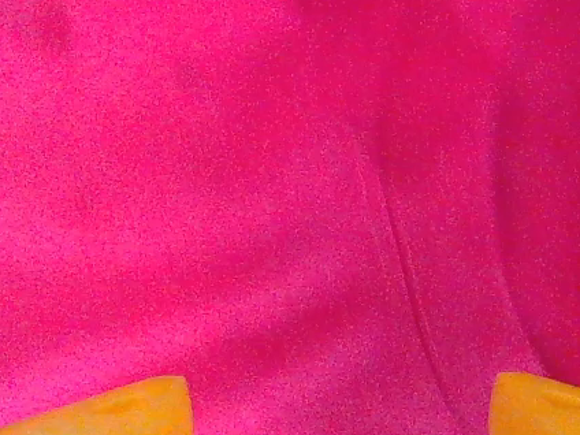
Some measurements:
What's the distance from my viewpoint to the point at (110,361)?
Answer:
5.7 in from the camera.
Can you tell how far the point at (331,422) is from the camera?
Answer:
It's about 5.1 in away.
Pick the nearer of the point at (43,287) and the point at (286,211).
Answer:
The point at (286,211), it seems.
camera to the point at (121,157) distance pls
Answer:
Around 5.2 in.
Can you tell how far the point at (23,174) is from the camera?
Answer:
Maybe 5.6 in.
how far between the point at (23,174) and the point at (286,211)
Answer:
Straight line: 2.8 in.
